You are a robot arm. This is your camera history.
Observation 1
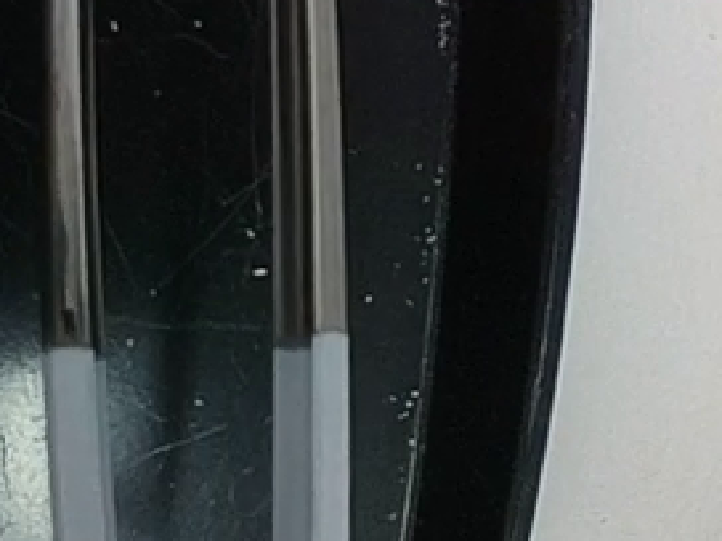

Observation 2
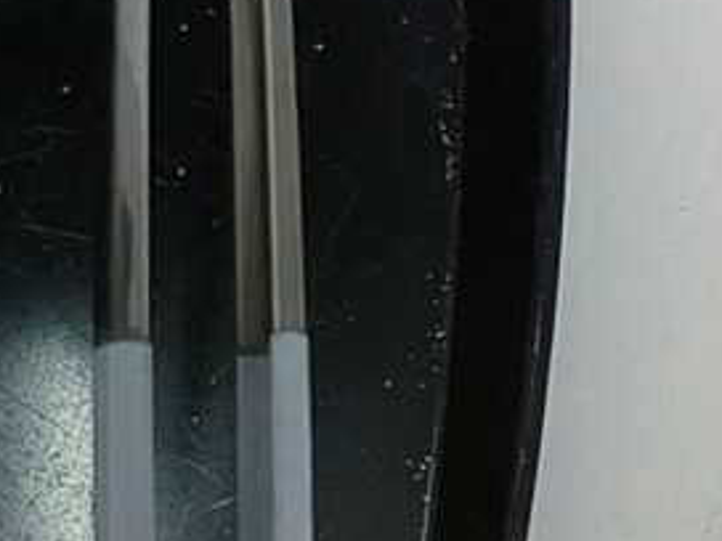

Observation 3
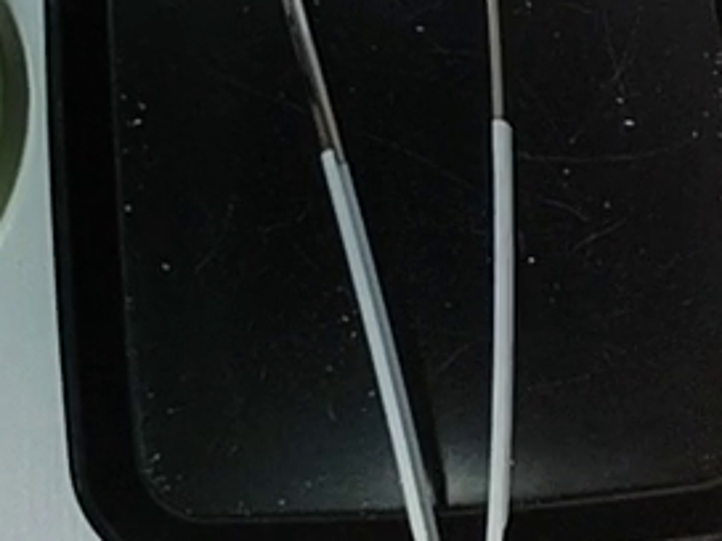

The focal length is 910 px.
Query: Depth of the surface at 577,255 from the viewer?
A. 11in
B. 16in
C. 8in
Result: A.
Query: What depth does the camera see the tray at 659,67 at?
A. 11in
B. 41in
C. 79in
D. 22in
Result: A.
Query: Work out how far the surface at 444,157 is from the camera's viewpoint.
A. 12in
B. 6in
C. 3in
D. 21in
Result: A.
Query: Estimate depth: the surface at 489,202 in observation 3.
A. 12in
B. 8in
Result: A.
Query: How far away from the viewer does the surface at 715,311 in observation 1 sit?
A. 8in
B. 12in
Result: A.
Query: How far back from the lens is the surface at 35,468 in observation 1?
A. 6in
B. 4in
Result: A.
